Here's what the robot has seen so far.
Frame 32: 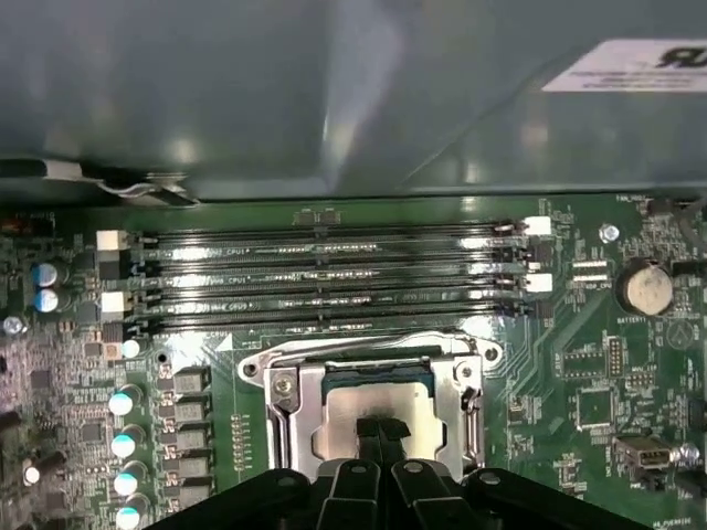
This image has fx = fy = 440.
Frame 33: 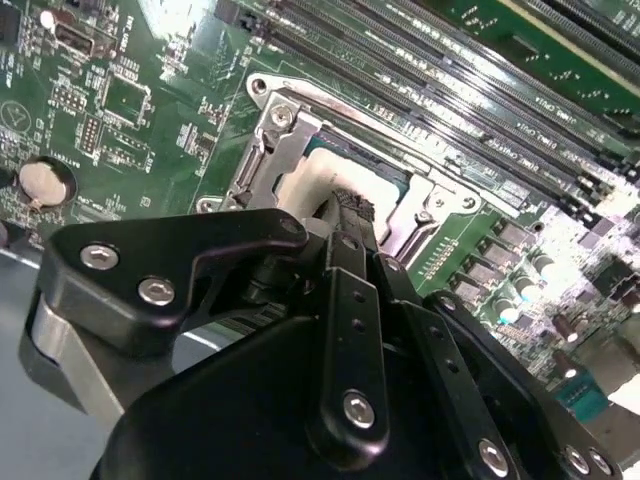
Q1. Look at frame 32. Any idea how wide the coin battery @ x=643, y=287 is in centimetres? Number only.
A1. 2.3

